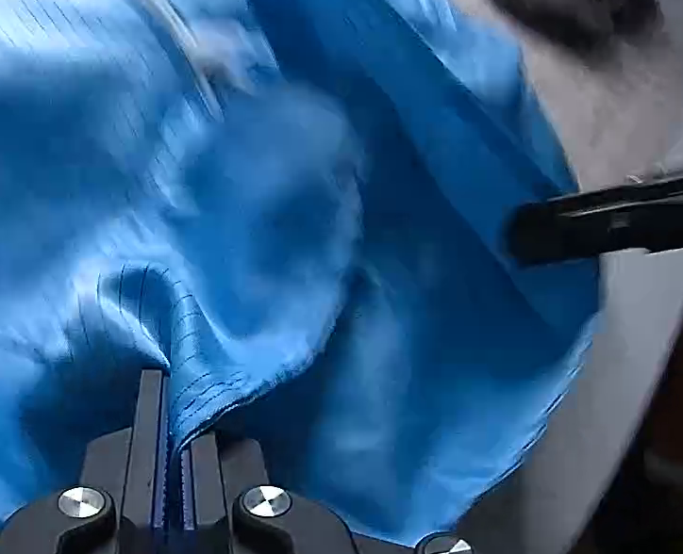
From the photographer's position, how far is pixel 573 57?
0.413 meters

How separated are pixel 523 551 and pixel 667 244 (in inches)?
5.03

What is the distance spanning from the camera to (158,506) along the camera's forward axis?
0.254 feet

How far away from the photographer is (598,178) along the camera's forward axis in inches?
13.40

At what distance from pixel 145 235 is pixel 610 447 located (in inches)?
8.95

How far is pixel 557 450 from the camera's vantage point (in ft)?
0.762

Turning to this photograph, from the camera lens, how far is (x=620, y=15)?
458mm

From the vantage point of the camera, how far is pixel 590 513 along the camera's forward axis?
0.738ft

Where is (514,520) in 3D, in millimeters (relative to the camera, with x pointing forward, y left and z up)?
(209, -74, -95)

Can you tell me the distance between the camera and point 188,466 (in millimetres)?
89

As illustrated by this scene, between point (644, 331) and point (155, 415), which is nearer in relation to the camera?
point (155, 415)

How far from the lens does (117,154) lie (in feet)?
0.543

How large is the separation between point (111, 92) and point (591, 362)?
0.792 feet

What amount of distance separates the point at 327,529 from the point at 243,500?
1.3 cm

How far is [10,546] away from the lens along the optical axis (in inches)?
2.35

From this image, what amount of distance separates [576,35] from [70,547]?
0.483 meters

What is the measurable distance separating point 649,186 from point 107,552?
15.6 centimetres

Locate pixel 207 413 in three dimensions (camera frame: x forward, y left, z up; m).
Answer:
(0.103, 0.024, -0.026)

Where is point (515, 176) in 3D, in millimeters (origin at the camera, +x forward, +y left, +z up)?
(172, -55, 29)
